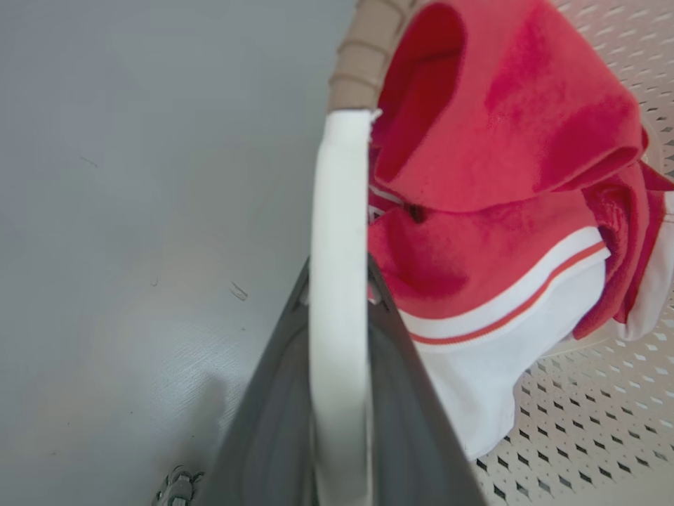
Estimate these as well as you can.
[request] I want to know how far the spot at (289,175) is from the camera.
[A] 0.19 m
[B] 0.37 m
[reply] B
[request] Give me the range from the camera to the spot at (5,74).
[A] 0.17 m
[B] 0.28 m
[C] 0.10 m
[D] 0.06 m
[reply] B
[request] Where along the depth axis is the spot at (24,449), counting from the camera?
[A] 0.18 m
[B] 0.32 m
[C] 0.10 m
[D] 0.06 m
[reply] B
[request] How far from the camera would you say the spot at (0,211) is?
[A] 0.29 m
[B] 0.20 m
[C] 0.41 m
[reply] A
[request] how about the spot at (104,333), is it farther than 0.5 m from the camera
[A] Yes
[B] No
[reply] B
